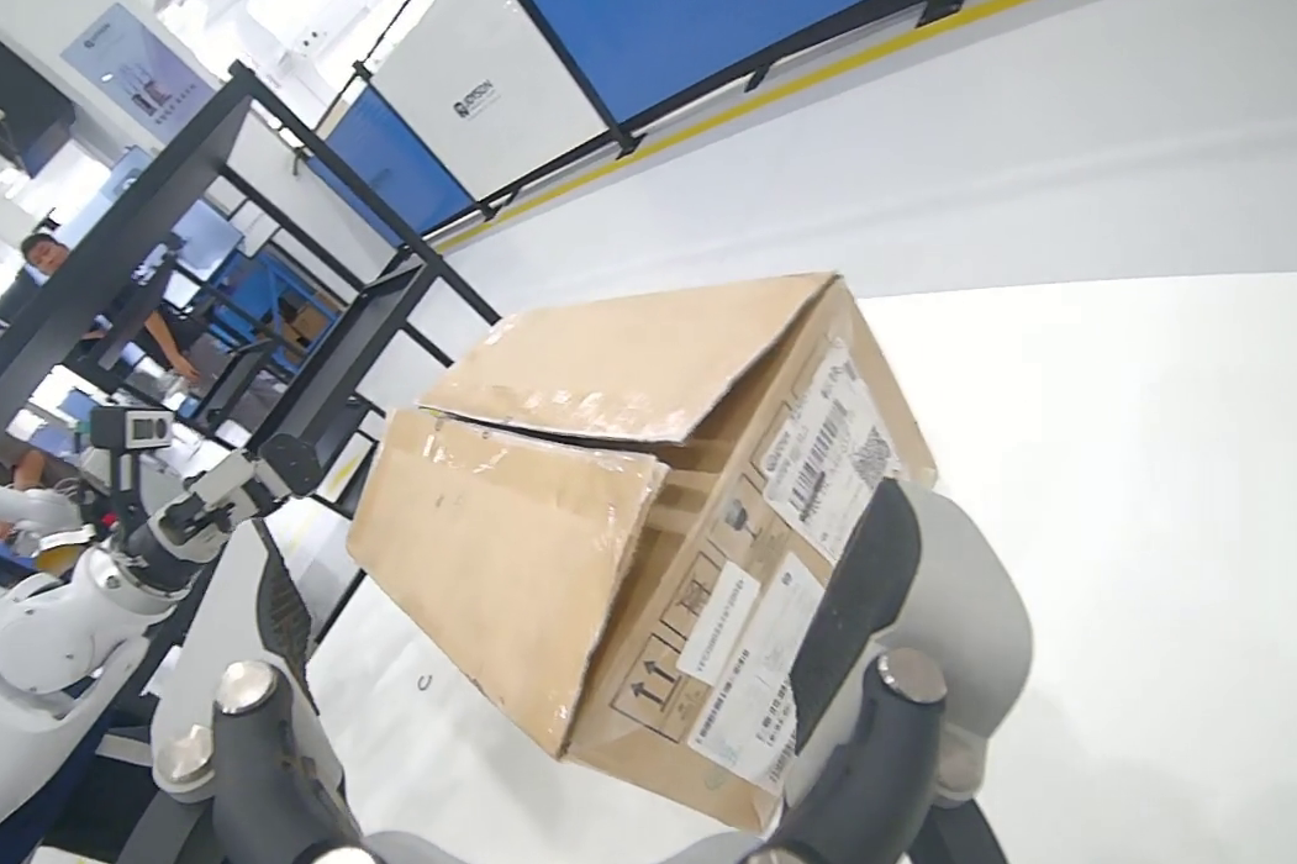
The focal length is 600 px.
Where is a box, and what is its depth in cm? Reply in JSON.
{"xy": [615, 514], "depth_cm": 24.5}
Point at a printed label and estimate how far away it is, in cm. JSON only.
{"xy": [747, 721], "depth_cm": 27.0}
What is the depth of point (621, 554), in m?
0.233
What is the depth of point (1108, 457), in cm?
28.7
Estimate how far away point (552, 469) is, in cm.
28.6
